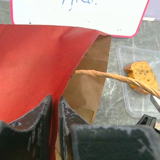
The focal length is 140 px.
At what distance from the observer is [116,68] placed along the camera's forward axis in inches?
19.28

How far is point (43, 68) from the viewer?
0.18 metres

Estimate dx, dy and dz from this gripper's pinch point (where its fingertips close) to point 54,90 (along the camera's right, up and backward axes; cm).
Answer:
(-0.2, 0.7, -0.8)

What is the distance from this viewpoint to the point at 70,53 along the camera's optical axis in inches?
6.80

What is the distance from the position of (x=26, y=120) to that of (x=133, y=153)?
6.4 cm

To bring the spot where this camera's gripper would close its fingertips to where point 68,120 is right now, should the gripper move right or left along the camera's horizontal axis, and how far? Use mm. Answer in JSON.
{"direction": "right", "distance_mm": 19}

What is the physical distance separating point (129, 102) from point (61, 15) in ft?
1.08

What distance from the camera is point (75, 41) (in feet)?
0.59

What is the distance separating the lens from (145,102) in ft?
1.53

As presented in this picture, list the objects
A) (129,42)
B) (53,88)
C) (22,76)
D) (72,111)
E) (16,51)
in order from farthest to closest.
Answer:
(129,42)
(16,51)
(22,76)
(53,88)
(72,111)

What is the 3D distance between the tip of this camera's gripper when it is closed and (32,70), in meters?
0.06

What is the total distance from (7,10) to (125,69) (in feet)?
1.42

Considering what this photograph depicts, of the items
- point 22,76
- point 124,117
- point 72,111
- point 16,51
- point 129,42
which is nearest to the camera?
point 72,111

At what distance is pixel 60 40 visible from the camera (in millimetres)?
192

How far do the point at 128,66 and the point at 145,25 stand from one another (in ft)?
0.88

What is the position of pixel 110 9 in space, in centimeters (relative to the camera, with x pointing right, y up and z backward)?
(9.2, 21.8, -46.0)

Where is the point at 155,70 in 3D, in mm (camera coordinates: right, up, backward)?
(265, 35, -545)

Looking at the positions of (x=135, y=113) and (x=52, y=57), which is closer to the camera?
(x=52, y=57)

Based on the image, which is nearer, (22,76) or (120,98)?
(22,76)

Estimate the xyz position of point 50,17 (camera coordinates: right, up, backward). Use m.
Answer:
(-0.087, 0.185, -0.417)

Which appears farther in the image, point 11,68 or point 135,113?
point 135,113

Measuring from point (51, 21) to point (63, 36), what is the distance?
0.867 ft

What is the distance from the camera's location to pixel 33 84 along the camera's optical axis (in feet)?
0.56

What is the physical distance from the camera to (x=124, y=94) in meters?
0.46

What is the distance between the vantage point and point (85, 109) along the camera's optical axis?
1.002ft

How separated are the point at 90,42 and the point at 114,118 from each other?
29.1 centimetres

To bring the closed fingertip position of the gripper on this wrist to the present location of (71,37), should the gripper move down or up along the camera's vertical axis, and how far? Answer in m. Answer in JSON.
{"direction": "up", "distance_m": 0.074}
